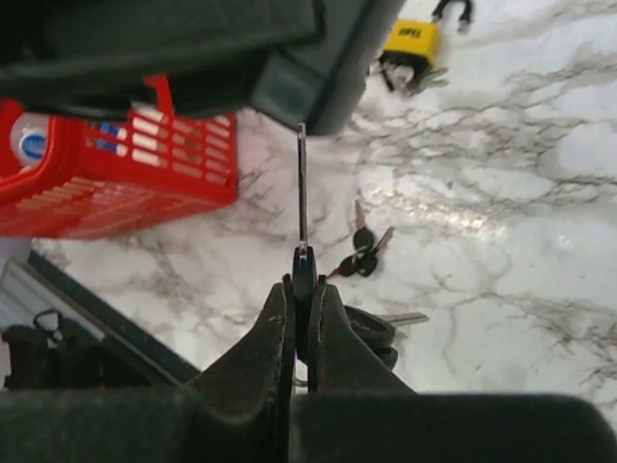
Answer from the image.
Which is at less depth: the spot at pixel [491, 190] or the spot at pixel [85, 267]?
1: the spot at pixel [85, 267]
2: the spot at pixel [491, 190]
2
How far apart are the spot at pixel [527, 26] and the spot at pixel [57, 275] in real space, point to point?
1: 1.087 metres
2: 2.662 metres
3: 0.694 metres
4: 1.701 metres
3
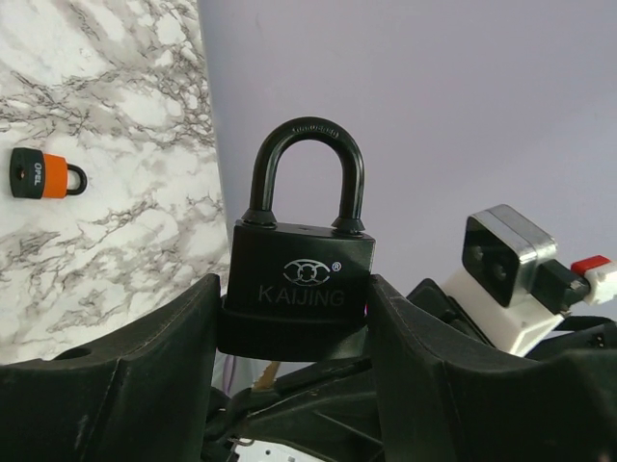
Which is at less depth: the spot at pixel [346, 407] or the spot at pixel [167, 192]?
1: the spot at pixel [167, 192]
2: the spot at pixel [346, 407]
2
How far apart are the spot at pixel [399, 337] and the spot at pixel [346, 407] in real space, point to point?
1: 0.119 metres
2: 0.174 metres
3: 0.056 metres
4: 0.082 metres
1
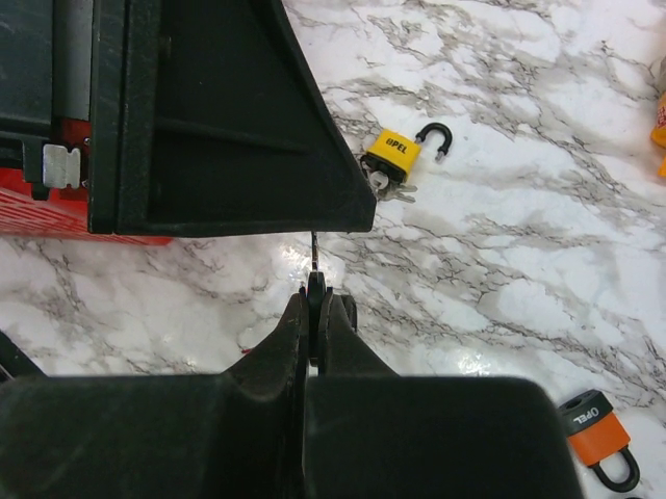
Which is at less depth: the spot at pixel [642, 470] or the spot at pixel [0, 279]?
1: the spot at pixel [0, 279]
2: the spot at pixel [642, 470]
2
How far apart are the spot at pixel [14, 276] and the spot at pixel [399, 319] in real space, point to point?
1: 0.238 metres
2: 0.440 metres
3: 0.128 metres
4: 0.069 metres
2
